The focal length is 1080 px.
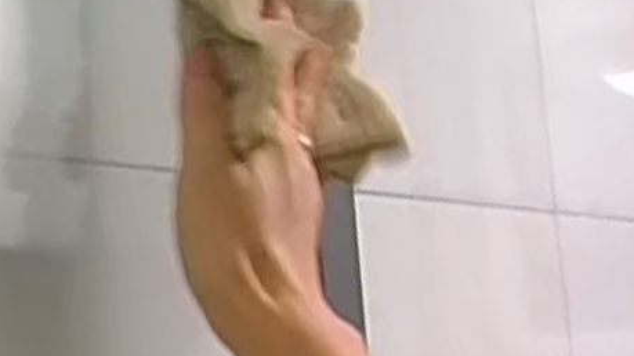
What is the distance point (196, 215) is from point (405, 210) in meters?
0.78

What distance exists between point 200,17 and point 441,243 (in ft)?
2.43

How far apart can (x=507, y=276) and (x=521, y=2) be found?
0.919ft

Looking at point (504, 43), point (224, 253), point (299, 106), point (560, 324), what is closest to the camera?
point (224, 253)

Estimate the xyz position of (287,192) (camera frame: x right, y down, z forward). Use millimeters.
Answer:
(-11, 5, 407)

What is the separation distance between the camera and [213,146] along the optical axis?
0.40 metres

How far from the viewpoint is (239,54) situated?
40.6 cm

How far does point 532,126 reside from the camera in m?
1.14

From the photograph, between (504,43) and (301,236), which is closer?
(301,236)

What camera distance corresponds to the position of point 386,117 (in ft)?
1.59

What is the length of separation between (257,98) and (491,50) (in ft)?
2.69

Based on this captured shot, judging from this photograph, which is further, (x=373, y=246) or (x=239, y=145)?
(x=373, y=246)

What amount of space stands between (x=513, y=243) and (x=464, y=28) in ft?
0.95

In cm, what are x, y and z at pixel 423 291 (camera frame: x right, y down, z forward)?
(11.0, 11.9, 115.4)

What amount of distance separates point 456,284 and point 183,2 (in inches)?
29.34

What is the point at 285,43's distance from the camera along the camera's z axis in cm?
43.4

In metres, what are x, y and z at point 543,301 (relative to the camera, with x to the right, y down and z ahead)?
(0.211, 0.116, 1.048)

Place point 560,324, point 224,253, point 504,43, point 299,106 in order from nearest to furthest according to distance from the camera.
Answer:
point 224,253, point 299,106, point 560,324, point 504,43

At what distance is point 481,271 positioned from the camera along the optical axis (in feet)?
3.57

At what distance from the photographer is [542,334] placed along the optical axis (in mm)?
1039

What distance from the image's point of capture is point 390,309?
1.18 meters

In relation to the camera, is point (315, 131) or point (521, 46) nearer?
point (315, 131)

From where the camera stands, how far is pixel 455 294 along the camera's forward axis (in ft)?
3.69
